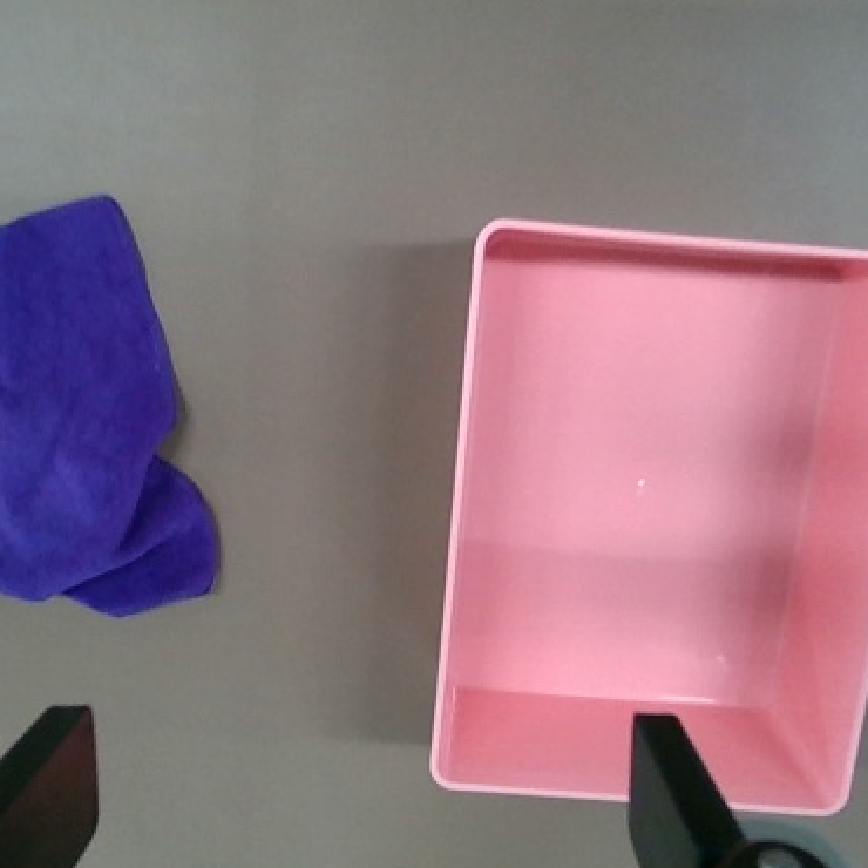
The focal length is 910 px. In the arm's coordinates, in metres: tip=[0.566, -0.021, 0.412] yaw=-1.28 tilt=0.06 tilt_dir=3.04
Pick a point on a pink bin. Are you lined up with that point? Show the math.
Pink bin: pixel (695, 409)
Spot straight below the gripper: (423, 384)
Error right in the image ~ 0.169 m
Error up in the image ~ -0.016 m
Image right, in the arm's axes = (cos(yaw), sin(yaw)) = (cos(-1.28), sin(-1.28)) = (0.287, -0.958)
Image up, in the arm's axes = (-sin(yaw), cos(yaw)) = (0.958, 0.287)
Move = error right * image right + error up * image up = 0.169 * (0.287, -0.958) + (-0.016) * (0.958, 0.287) = (0.033, -0.166) m
Goal = tip + move = (0.566, -0.021) + (0.033, -0.166) = (0.599, -0.187) m
Distance to move = sqrt(0.033**2 + (-0.166)**2) = 0.169 m
Lined up (within 0.02 m)? 0.169 >= 0.02, so no
